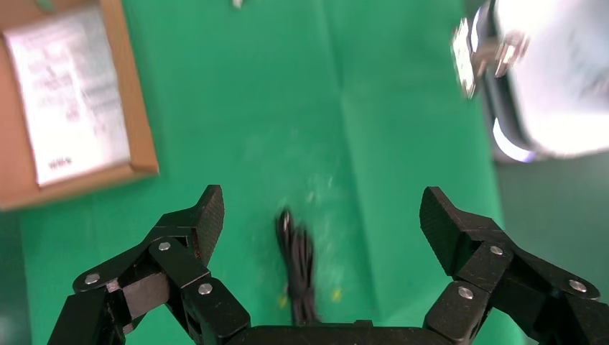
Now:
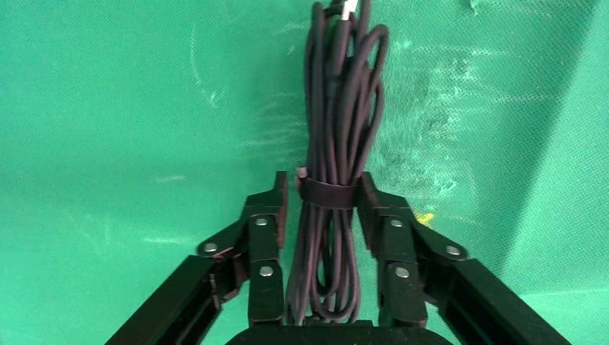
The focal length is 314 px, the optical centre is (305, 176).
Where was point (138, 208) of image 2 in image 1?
hidden
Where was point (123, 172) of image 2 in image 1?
hidden
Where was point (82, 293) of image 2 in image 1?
out of view
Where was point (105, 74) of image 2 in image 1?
hidden
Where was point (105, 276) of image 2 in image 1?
out of view
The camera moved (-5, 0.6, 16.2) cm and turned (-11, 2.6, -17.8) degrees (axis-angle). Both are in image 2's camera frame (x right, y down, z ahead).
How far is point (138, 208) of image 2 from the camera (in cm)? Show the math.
In image 1: hidden, so can't triangulate
Estimated depth ≈ 19.8 cm
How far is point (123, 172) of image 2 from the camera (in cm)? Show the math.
In image 1: hidden, so can't triangulate
Estimated depth ≈ 19.2 cm
